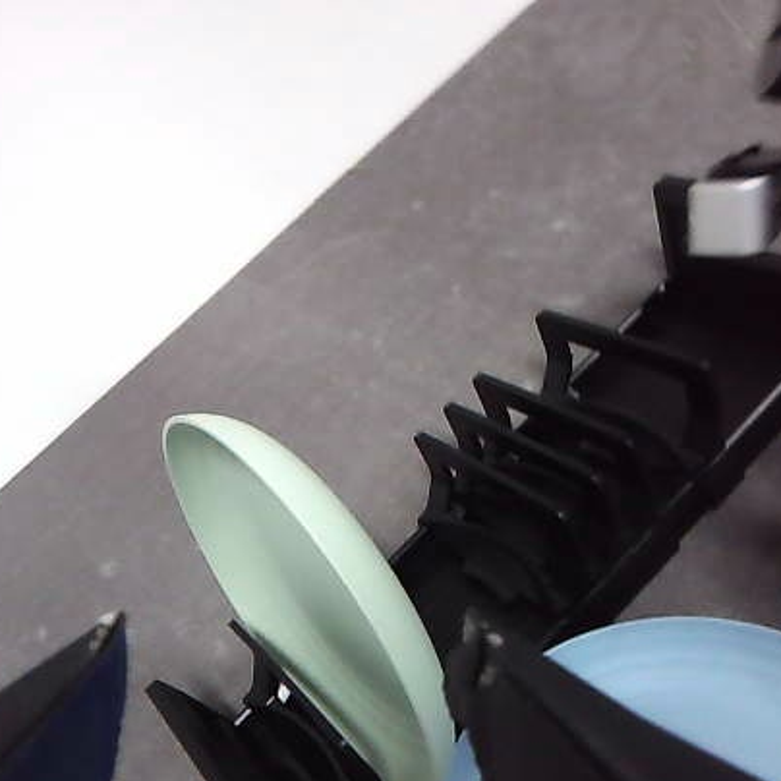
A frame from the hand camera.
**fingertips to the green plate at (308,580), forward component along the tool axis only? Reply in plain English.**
281 mm forward.

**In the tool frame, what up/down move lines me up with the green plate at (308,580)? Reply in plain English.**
It's 134 mm down in the gripper's frame.

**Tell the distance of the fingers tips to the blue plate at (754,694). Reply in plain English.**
327 mm away.

